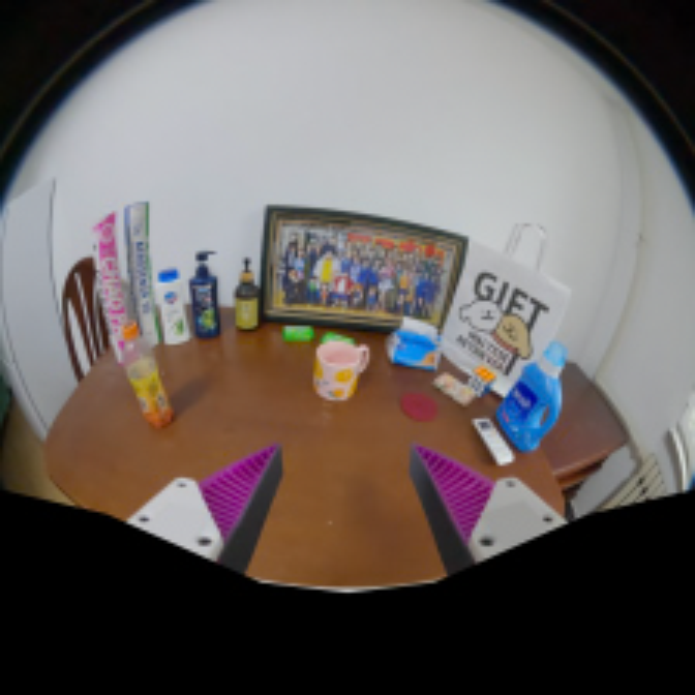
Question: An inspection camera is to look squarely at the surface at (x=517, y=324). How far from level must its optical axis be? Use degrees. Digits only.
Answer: 3

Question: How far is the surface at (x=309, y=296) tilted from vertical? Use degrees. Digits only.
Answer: 7

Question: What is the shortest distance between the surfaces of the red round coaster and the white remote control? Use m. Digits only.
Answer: 0.09

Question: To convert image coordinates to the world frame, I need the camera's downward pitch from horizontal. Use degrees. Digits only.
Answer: 33

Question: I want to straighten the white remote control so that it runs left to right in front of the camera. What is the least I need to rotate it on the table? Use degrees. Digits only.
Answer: 77

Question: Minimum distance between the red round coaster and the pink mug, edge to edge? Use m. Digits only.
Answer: 0.10

